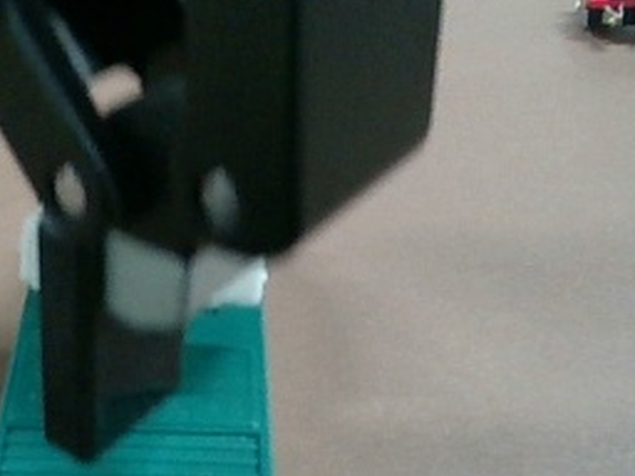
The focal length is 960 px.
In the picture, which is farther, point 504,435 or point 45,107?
point 504,435

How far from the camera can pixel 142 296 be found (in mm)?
118

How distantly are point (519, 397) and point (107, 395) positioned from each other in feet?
0.332

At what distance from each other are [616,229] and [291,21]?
7.44 inches

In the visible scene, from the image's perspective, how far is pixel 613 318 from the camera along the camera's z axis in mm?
232

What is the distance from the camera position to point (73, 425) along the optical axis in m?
0.133

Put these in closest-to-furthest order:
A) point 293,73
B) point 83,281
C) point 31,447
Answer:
point 293,73, point 83,281, point 31,447

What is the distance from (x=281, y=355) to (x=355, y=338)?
1.8cm

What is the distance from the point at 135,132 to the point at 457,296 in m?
0.133

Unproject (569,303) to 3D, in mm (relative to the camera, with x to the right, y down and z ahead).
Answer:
(57, 16, 234)

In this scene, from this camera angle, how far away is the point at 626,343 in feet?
0.736

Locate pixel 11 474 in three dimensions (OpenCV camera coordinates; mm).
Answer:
(-45, 35, 137)

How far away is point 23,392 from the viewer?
5.89 inches

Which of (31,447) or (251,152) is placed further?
(31,447)

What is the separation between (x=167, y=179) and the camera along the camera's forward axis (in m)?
0.110

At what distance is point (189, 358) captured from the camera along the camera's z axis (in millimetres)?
160

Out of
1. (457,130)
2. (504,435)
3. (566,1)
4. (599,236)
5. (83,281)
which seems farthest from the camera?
(566,1)

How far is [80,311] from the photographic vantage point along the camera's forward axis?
12.2cm

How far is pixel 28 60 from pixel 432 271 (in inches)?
5.84

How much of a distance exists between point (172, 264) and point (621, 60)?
0.902ft

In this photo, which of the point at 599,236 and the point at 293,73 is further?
the point at 599,236

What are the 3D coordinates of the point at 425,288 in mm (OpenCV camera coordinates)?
(25, 12, 234)

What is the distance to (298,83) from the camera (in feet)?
0.311
